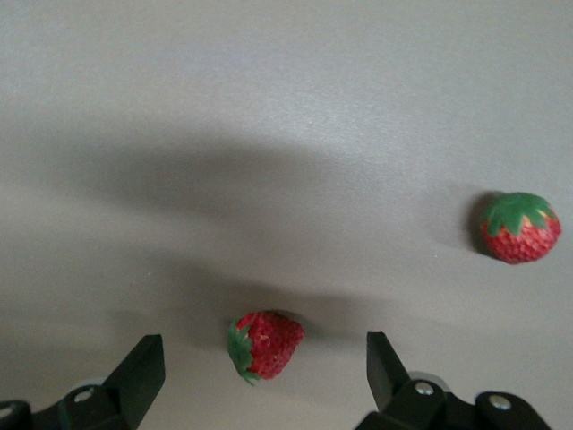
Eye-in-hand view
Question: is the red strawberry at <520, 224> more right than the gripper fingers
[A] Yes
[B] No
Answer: A

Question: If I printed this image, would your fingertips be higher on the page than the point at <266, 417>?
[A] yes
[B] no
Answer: A

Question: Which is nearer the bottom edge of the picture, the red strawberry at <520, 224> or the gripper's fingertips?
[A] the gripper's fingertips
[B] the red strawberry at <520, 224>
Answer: A

